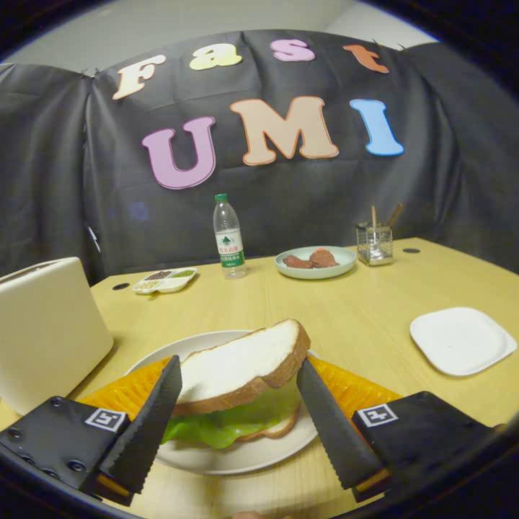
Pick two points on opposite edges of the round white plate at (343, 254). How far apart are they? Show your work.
Actual size ≈ 21.3 cm
Opposite edges: (275, 265), (355, 260)
Size in the image = √((355 − 275)² + (265 − 260)²) = 80 px
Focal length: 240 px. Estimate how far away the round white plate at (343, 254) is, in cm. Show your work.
Depth = focal length × actual size ÷ size in the image = 240 × 21.3 ÷ 80 = 63.9 cm
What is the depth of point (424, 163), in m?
0.644
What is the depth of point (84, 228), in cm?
82.8
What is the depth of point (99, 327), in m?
0.285
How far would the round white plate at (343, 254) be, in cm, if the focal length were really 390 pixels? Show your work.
Depth = focal length × actual size ÷ size in the image = 390 × 21.3 ÷ 80 = 103.8 cm
